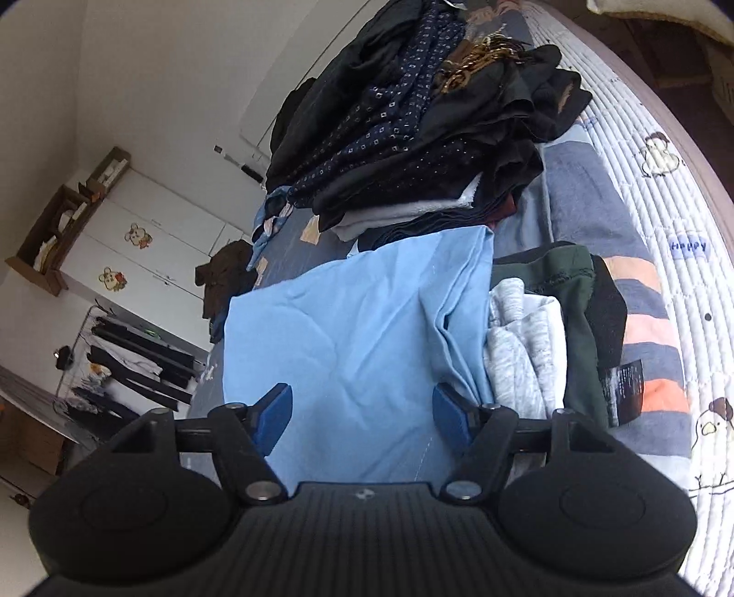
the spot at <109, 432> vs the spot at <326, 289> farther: the spot at <109, 432>
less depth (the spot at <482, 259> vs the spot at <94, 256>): the spot at <482, 259>
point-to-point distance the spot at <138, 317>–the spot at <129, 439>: 2.83 meters
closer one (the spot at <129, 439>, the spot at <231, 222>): the spot at <129, 439>
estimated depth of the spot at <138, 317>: 2.31 meters
